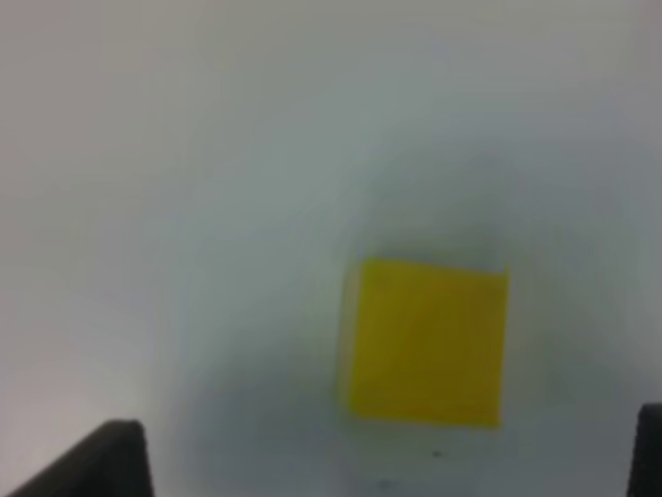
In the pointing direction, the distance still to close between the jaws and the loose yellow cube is 4.9 centimeters.
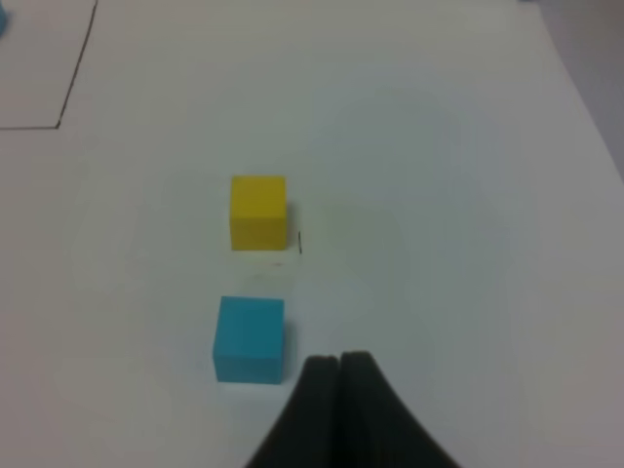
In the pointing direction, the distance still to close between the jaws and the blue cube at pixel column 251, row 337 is 20.3 centimeters.
